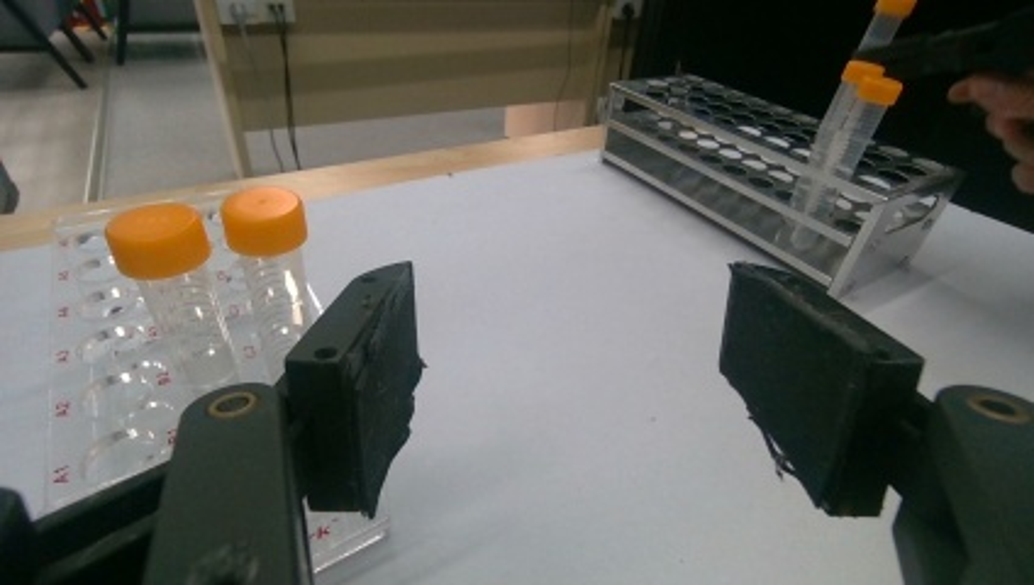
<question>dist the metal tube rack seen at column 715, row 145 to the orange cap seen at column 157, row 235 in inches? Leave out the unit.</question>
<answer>15.7</answer>
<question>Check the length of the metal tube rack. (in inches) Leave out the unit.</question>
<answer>10.1</answer>
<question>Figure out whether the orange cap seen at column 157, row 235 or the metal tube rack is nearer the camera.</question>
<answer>orange cap</answer>
